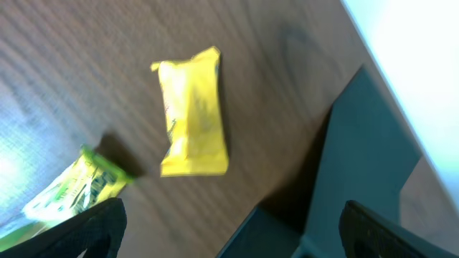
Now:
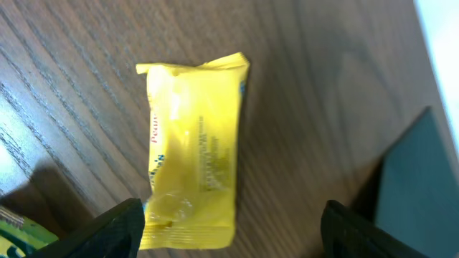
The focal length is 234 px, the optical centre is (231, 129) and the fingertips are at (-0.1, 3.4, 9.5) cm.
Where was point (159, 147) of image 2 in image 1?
[172, 113]
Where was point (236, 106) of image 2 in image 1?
[214, 80]
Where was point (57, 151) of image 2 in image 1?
[113, 124]
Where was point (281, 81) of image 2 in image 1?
[244, 62]
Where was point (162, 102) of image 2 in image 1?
[170, 85]
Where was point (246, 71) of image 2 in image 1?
[218, 58]
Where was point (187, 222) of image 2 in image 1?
[196, 154]
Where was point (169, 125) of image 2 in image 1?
[176, 98]
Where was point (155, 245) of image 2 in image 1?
[179, 172]
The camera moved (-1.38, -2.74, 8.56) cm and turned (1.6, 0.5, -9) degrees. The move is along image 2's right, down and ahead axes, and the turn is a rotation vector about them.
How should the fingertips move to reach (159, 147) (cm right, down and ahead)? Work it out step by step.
Match in image 1: (172, 113)
Lens distortion: small
Corrected for the turn = (172, 113) rotated by (-1.6, -0.5, 9) degrees = (173, 110)
Shift in y = 110 - 147 = -37 px
Pixels from centre = 110 - 129 = -19 px
Depth = (focal length * move down - pixels from centre * move ahead) / shift = (234 * (-2.74) - (-19) * 8.56) / (-37) = (-641.16 - (-162.64)) / (-37) = -478.52 / (-37) = 12.9 cm
Right of the camera = (x - centre x) * depth / focal length = (159 - 231) * 12.9 / 234 = -4.0 cm
Down from the camera = (y - centre y) * depth / focal length = (147 - 129) * 12.9 / 234 = 1.0 cm
From the fingertips = (right, down, depth) - fingertips = (-4.0, 1.0, 12.9) - (-0.1, 3.4, 9.5) = (-3.9, -2.4, 3.4) cm
Between the fingers? no
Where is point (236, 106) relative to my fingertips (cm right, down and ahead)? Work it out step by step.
Match in image 1: (214, 80)
Lens distortion: small
Corrected for the turn = (214, 80) rotated by (-1.6, -0.5, 9) degrees = (219, 85)
Shift in y = 85 - 106 = -21 px
Pixels from centre = 85 - 129 = -44 px
Depth = (focal length * move down - pixels from centre * move ahead) / shift = (234 * (-2.74) - (-44) * 8.56) / (-21) = (-641.16 - (-376.64)) / (-21) = -264.52 / (-21) = 12.6 cm
Right of the camera = (x - centre x) * depth / focal length = (236 - 231) * 12.6 / 234 = 0.3 cm
Down from the camera = (y - centre y) * depth / focal length = (106 - 129) * 12.6 / 234 = -1.2 cm
From the fingertips = (right, down, depth) - fingertips = (0.3, -1.2, 12.6) - (-0.1, 3.4, 9.5) = (0.4, -4.6, 3.1) cm
Between the fingers? no
